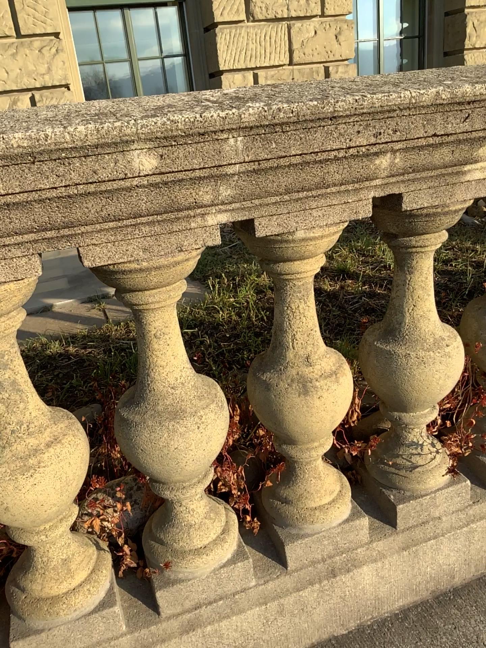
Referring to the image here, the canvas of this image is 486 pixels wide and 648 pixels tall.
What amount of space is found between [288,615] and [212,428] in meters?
0.45

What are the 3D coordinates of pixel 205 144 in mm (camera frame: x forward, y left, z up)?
(662, 45, 212)

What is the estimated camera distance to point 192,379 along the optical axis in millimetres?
943

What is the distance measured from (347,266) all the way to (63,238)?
1644 millimetres

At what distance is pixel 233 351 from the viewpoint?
1759mm

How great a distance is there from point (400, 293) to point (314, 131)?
1.48 ft

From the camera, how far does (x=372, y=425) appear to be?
1266 millimetres

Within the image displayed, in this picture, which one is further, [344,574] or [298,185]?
[344,574]

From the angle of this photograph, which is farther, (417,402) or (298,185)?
(417,402)

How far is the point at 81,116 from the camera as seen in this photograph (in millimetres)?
640

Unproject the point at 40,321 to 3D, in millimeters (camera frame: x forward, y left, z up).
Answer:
(2193, 821, -19)

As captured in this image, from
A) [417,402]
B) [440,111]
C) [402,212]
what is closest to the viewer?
[440,111]

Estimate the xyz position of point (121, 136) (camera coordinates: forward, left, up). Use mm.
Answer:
(629, 141, 211)

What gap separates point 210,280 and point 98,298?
499 mm

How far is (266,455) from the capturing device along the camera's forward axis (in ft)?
4.01

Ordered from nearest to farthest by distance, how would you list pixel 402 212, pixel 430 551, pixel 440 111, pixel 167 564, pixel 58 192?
pixel 58 192, pixel 440 111, pixel 402 212, pixel 167 564, pixel 430 551

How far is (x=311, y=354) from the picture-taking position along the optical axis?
0.97 m

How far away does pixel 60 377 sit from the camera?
5.53ft

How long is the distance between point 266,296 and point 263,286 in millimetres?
110

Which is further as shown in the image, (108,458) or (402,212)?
(108,458)

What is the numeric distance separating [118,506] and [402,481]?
595 millimetres

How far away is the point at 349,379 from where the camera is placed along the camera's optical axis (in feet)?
3.27

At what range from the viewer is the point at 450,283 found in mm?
2061
